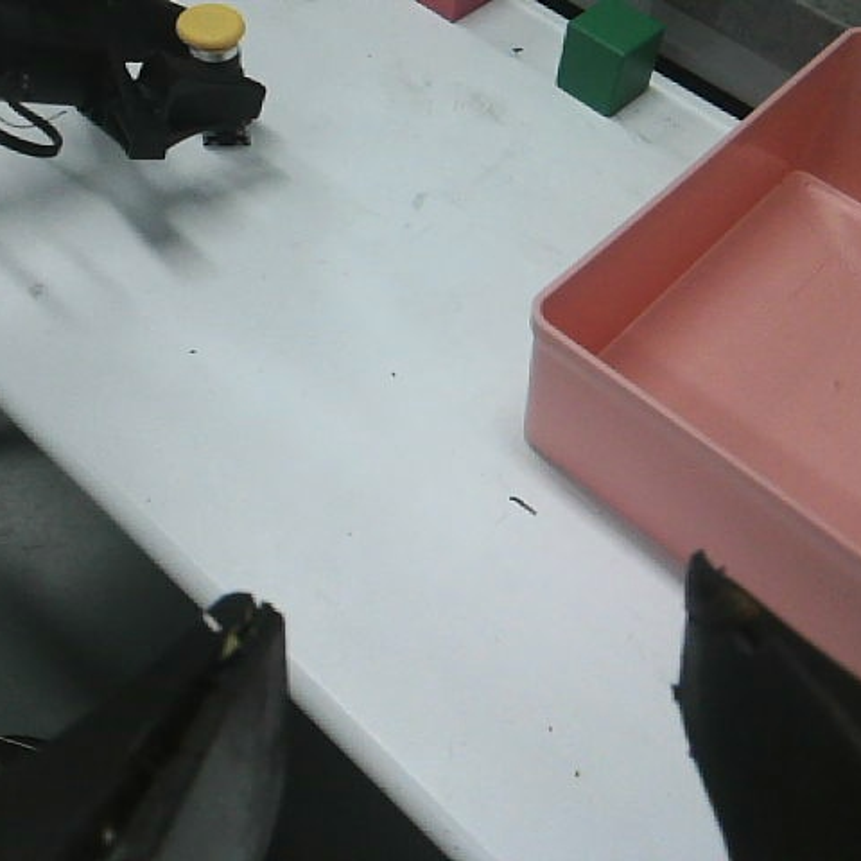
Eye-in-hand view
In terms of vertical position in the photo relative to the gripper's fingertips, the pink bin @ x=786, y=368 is further up.
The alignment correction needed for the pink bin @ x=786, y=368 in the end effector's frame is 0.177m to the right and 0.082m down.
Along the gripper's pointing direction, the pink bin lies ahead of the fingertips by 0.378m.
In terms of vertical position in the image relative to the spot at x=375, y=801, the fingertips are further up.
